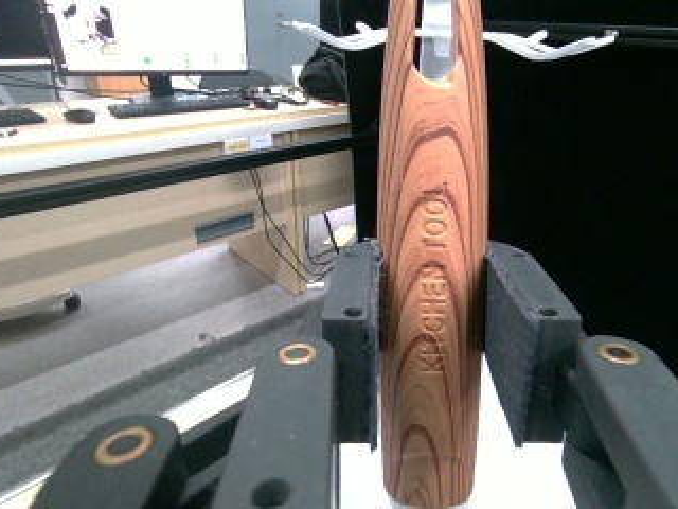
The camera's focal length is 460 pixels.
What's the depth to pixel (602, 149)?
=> 88.7 cm.
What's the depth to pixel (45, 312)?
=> 187.0 cm.
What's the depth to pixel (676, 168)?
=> 79.3 cm.
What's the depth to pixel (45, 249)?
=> 133.4 cm.
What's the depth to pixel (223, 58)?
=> 177.3 cm.
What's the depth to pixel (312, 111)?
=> 166.6 cm.
